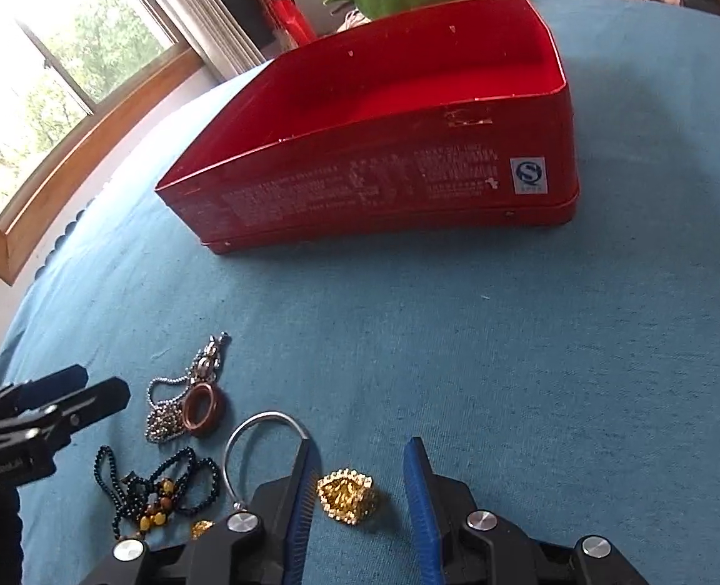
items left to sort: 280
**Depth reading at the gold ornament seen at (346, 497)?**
0.124 m

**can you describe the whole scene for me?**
a table covered with a blue cloth has an open red box towards the back and some jewelry near the front left, including beaded strands, a silver-coloured bangle and a brown ring. black gripper parts with blue tips reach in from the bottom and left edges. there's a window with greenery outside in the top left.

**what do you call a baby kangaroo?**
a joey

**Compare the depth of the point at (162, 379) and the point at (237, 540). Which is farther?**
The point at (162, 379)

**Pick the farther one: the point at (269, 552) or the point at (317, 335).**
The point at (317, 335)

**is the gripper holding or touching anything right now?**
its open jaws are on either side of a sparkly gold piece, but it doesn't look like they've closed on it.

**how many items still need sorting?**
280 items

